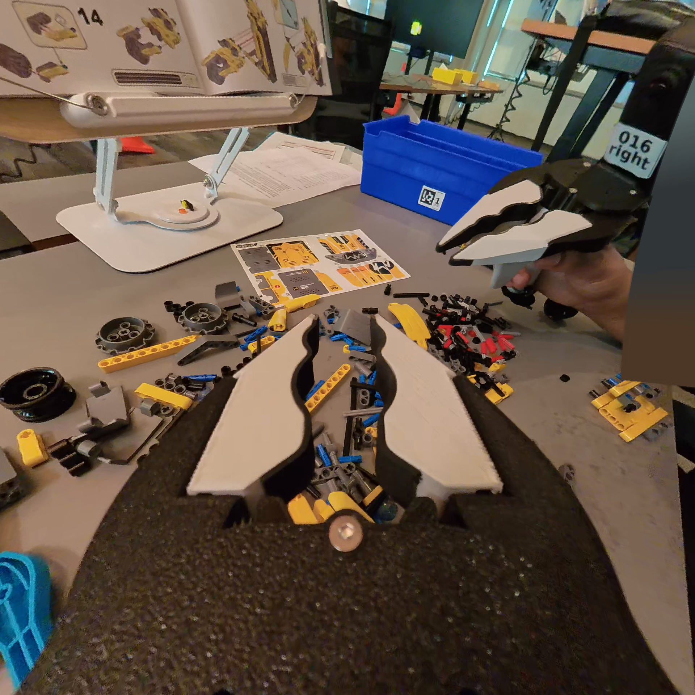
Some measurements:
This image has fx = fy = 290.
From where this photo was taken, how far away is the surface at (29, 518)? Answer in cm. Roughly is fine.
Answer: Approx. 16 centimeters
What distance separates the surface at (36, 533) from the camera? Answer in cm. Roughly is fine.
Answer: Approx. 15 centimeters
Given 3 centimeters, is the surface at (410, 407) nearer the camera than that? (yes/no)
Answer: No
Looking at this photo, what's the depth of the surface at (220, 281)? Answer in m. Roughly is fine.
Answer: Approx. 0.31 meters
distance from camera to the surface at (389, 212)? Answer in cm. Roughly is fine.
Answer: Approx. 51 centimeters
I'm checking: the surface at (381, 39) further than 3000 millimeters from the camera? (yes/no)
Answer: No
